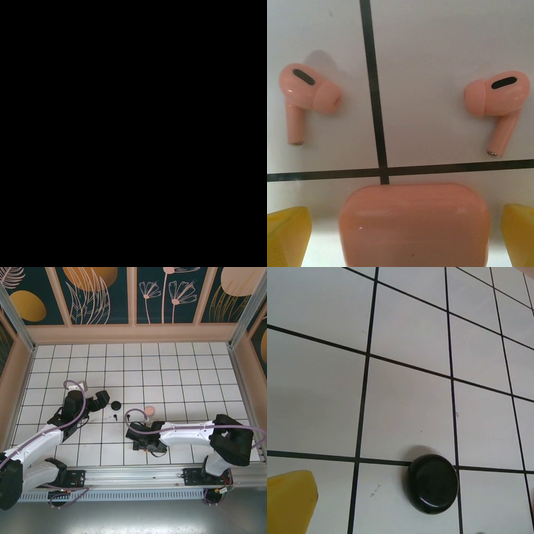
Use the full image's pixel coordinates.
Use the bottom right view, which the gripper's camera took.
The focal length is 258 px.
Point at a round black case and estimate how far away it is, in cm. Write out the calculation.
Position in the image: (431, 483)
Edges: (431, 454), (431, 514)
Span in the image = 514 − 454 = 60 px
Actual span ≈ 4.8 cm
Distance = focal length × actual span ÷ span in the image = 258 × 4.8 ÷ 60 = 20.6 cm
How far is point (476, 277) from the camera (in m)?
0.418
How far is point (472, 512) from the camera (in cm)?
24.5
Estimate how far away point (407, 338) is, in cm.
28.5
